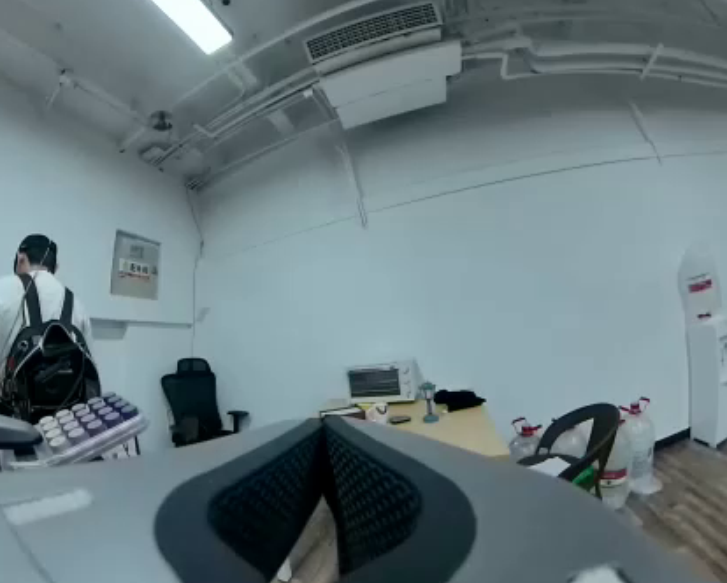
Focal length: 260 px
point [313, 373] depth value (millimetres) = 2002
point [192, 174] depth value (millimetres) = 2368
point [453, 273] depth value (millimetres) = 1870
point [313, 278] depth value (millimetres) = 2129
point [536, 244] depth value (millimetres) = 1752
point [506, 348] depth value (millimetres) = 1707
